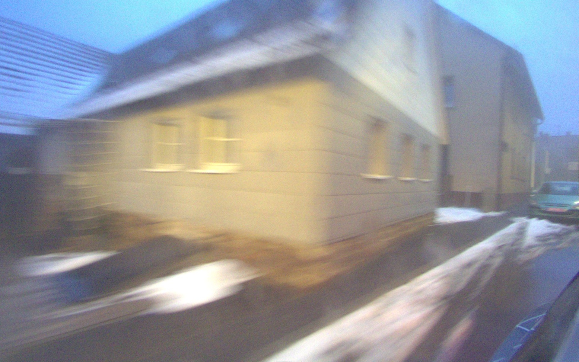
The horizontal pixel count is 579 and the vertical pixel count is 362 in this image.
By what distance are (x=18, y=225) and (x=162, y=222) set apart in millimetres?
8248

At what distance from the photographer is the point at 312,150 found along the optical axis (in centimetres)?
365

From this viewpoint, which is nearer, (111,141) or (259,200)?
(259,200)

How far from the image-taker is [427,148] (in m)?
8.47

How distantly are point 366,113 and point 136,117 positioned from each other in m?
4.75

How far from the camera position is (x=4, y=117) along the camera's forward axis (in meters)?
9.54

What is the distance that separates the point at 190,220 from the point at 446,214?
8571 mm

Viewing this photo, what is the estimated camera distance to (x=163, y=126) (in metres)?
5.99

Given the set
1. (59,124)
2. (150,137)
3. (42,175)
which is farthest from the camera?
(42,175)

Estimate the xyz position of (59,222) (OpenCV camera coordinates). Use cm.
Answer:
(-568, 100, 733)

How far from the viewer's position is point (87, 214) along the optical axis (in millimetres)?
6601

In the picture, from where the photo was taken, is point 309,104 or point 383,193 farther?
point 383,193

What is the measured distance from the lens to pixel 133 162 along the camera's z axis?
6.39 meters

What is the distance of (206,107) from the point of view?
4913 mm

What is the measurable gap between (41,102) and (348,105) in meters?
11.9

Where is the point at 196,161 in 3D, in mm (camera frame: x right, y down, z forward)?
(-1556, -324, 5004)

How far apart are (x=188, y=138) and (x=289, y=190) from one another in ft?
7.63

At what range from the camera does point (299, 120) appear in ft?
12.4

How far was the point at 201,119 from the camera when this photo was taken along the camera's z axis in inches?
196

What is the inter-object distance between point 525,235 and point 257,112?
26.9 feet

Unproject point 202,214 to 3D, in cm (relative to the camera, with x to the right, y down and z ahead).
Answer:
(-144, 53, 491)

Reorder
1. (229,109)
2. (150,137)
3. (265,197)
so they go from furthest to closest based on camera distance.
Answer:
1. (150,137)
2. (229,109)
3. (265,197)

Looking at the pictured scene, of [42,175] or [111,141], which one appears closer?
[111,141]
